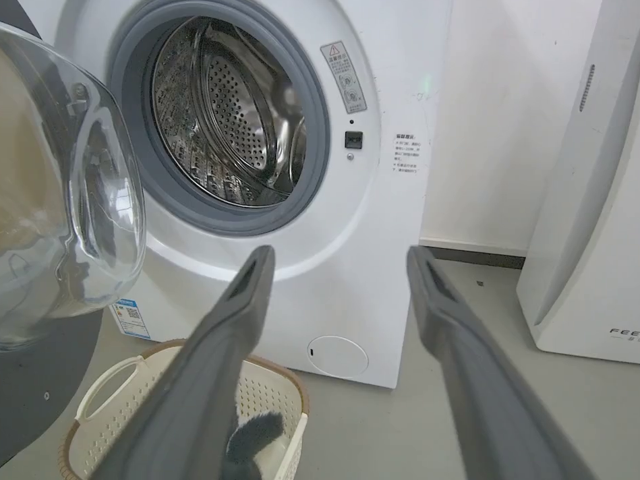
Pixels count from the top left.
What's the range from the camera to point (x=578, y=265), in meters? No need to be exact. 0.58 meters
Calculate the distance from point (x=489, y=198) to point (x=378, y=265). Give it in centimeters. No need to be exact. 57 centimeters
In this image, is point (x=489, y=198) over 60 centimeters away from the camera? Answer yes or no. yes
